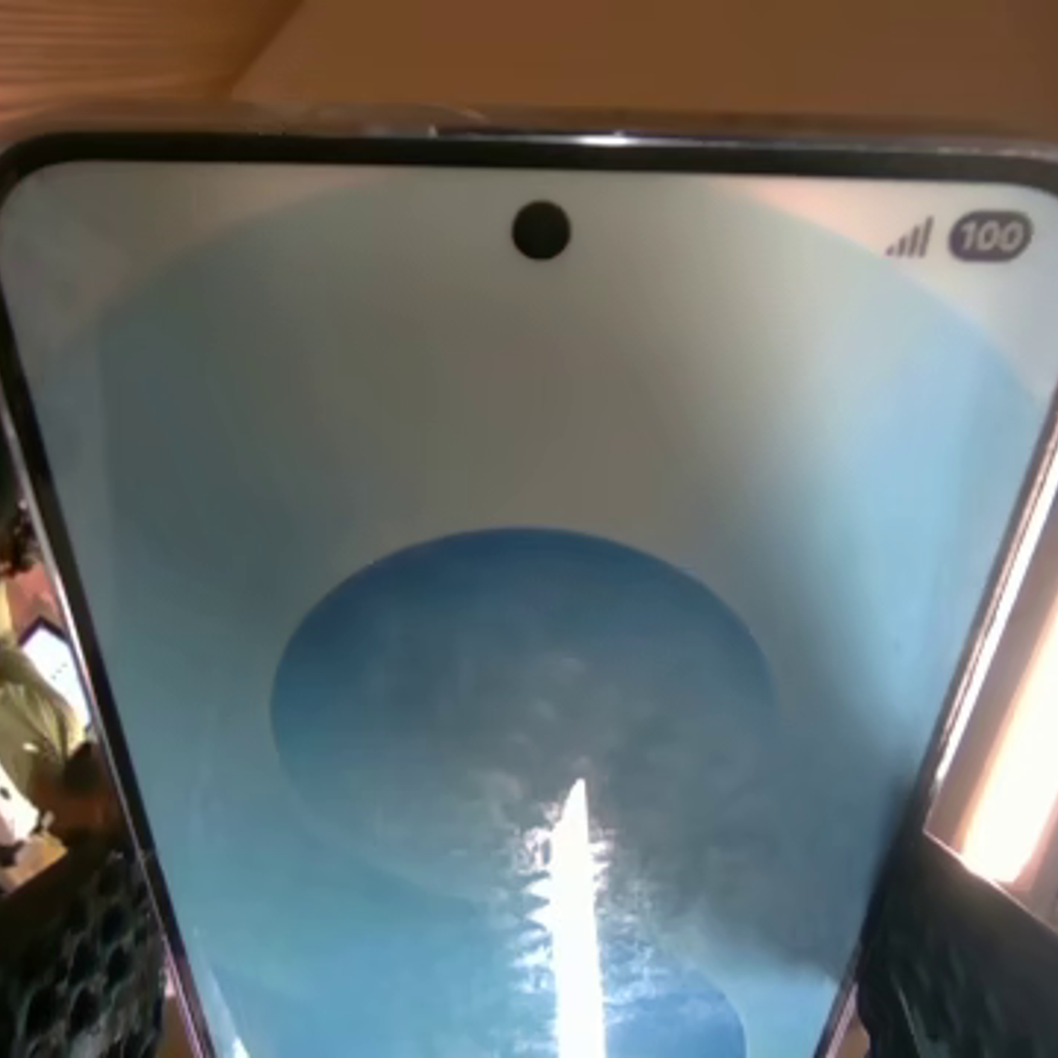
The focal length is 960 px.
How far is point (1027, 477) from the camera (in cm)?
6.4
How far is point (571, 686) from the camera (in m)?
0.074
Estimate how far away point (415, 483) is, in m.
0.065
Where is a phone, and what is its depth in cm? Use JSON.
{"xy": [545, 430], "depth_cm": 6.4}
